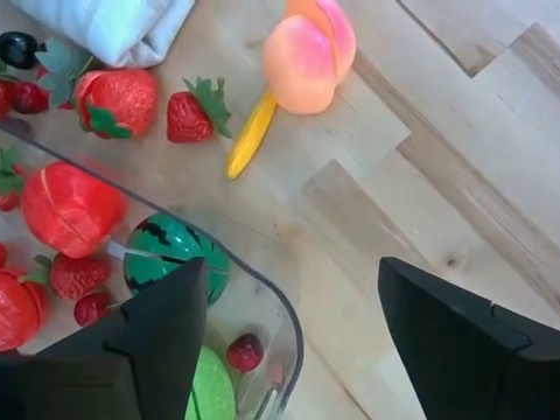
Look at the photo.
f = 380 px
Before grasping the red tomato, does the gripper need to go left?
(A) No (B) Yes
B
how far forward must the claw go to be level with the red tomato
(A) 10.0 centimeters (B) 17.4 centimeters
A
